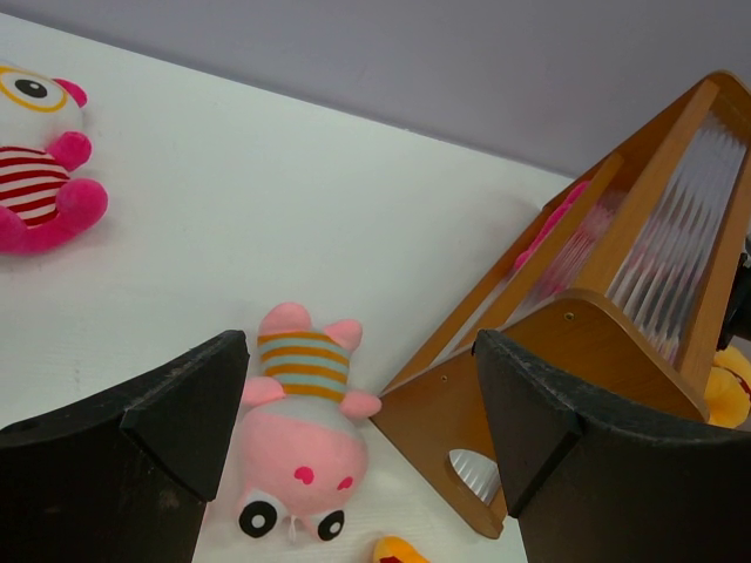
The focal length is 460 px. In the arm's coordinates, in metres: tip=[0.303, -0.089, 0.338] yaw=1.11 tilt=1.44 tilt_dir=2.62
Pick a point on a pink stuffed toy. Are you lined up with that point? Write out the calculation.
Pink stuffed toy: pixel (48, 205)
Where the gripper would land, going straight down: (221, 477)
Offset right in the image: about -0.185 m
Offset up in the image: about 0.200 m
Image right, in the arm's axes = (cos(yaw), sin(yaw)) = (cos(1.11), sin(1.11)) = (0.445, 0.896)
Image up, in the arm's axes = (-sin(yaw), cos(yaw)) = (-0.896, 0.445)
Move = offset right * image right + offset up * image up = -0.185 * (0.445, 0.896) + 0.200 * (-0.896, 0.445) = (-0.262, -0.077) m
Target = tip + move = (0.303, -0.089) + (-0.262, -0.077) = (0.041, -0.166) m
Distance to move = sqrt((-0.262)^2 + (-0.077)^2) = 0.273 m
Lined up (within 0.02 m)? 0.273 >= 0.02, so no
